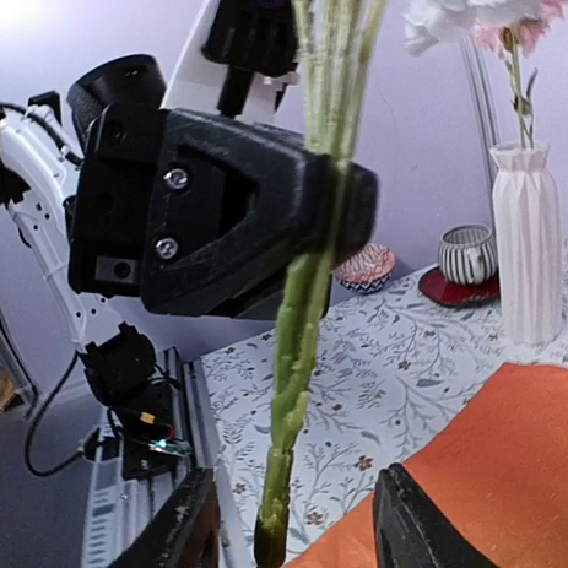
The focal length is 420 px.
The approach-axis offset between the TCP and the vase at x=524, y=190 is 330 mm.
For the fingers to line up with the vase at x=524, y=190, the hand should shift 251 mm right.
